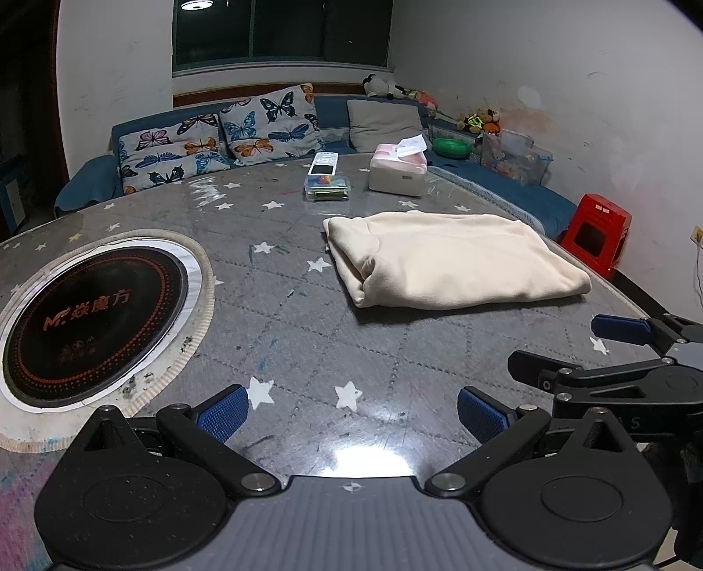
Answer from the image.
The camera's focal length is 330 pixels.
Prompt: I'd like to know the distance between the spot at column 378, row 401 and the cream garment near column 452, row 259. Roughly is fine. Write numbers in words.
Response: sixteen centimetres

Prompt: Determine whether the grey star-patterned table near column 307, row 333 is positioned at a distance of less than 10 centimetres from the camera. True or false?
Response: false

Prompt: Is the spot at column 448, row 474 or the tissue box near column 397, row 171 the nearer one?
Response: the spot at column 448, row 474

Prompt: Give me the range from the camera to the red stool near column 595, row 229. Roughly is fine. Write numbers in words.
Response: one hundred thirty-one centimetres

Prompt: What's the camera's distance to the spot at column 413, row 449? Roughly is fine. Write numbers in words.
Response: eighteen centimetres

